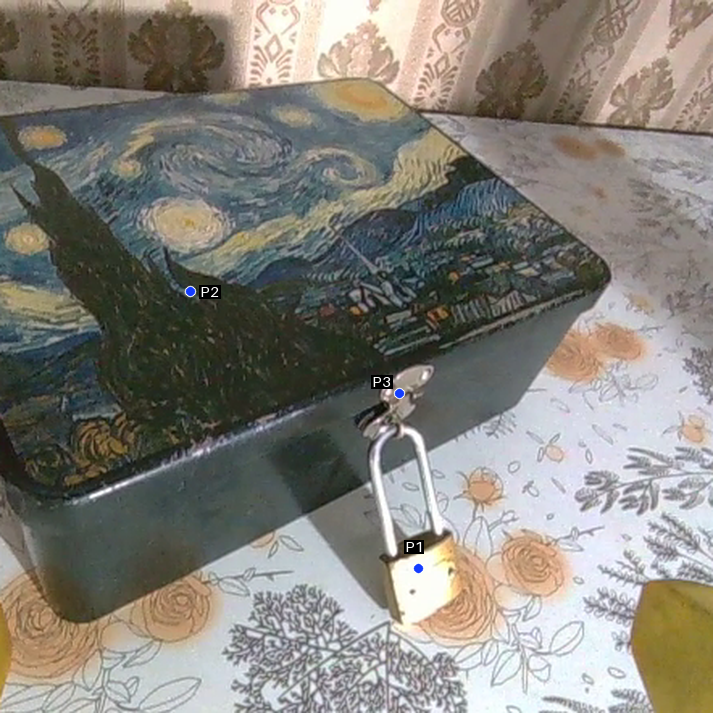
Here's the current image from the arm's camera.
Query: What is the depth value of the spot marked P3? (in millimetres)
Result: The spot marked P3 sits about 209 millimetres away.
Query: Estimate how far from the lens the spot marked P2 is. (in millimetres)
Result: 205 millimetres.
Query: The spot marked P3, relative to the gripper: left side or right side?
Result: Should be right.
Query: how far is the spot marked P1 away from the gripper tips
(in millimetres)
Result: That's about 142 millimetres.
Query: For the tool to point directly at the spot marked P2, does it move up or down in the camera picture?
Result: Up, as the camera sees it.
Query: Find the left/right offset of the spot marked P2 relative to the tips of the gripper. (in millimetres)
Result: 40 millimetres to the left.
